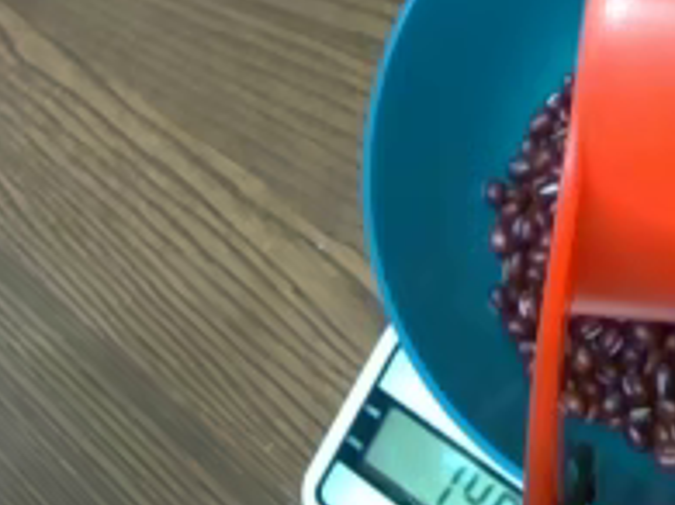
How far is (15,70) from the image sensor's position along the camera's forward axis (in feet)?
1.49

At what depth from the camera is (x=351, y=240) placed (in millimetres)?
367

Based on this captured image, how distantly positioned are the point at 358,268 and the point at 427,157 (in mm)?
101

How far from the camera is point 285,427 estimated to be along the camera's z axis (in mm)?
361

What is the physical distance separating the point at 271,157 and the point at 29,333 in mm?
106

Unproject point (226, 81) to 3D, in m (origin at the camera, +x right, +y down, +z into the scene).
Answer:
(-0.037, -0.060, 0.406)

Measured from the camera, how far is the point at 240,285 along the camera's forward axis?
382mm

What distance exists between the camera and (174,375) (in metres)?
0.39

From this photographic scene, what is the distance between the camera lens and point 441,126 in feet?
0.89

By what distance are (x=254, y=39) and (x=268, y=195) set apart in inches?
2.33

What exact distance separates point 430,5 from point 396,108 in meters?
0.03

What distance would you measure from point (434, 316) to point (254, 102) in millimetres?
171

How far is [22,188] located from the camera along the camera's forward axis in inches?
17.17

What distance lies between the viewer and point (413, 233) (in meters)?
0.26

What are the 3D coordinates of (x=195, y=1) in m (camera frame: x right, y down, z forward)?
(-0.049, -0.091, 0.421)

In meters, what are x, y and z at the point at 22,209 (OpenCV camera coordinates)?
(-0.110, -0.016, 0.434)

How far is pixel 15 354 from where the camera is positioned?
418 mm
